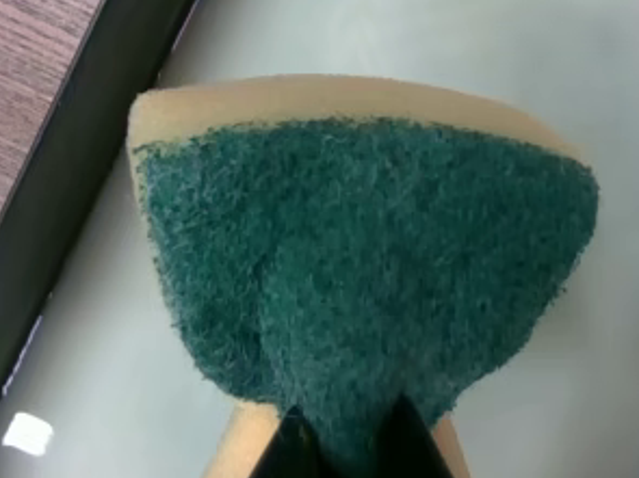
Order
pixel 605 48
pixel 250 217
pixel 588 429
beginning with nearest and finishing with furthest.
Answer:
1. pixel 250 217
2. pixel 605 48
3. pixel 588 429

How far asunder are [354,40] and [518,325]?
10.4cm

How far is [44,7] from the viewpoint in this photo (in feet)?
0.579

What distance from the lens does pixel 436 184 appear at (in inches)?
3.38

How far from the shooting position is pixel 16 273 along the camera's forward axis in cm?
16.2

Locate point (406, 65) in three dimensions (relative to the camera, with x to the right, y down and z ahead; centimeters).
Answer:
(2.2, -4.4, 17.6)

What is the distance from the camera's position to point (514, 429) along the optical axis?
19.5 cm

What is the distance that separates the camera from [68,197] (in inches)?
6.53

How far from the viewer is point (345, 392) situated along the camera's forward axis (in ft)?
0.284

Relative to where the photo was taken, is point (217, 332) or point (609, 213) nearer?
point (217, 332)

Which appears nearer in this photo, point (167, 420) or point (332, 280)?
point (332, 280)

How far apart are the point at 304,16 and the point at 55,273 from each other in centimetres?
9.1

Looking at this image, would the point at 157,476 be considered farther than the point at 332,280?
Yes

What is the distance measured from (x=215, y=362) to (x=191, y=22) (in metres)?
0.111

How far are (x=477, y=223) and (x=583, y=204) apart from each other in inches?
0.61

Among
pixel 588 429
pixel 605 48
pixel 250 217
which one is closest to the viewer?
pixel 250 217

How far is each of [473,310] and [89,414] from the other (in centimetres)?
13.7

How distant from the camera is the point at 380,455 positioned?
0.087 m

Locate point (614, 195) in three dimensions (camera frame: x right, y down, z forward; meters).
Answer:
(0.078, -0.011, 0.182)

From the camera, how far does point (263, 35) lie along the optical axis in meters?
0.175

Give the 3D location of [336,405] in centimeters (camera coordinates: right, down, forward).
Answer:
(0.2, 2.0, 8.7)

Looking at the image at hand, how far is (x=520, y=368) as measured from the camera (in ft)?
0.628

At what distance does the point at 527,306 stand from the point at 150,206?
0.050 metres
